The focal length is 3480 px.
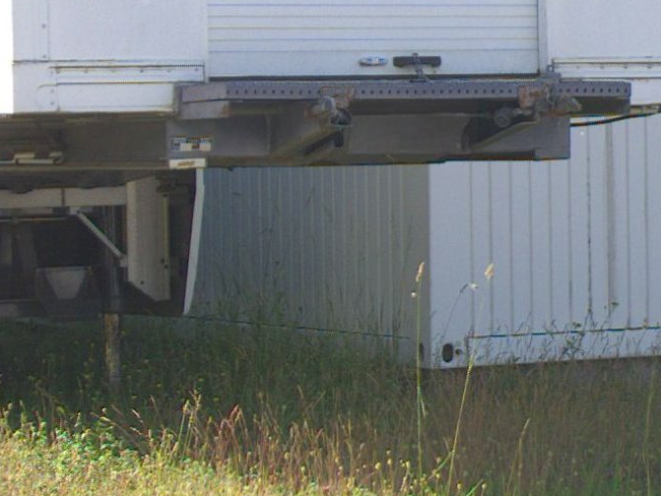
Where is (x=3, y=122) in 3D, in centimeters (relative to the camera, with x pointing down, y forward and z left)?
(-37, 1041, 98)

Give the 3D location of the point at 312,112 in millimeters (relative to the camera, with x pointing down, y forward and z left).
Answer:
(-398, 10253, 54)

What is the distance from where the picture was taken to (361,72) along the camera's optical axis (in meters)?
10.7

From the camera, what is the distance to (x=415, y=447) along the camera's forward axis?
1107cm

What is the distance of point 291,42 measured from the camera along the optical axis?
10.6 m

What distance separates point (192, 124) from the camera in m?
10.4

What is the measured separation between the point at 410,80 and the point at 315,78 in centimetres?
32

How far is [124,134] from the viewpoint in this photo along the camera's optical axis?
1107cm

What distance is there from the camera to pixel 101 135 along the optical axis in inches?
438

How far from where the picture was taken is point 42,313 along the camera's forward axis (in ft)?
48.5

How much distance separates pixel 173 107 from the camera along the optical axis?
34.1 feet

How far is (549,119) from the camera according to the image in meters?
10.6

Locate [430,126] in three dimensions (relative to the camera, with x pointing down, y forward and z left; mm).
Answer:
(-366, 10587, -303)
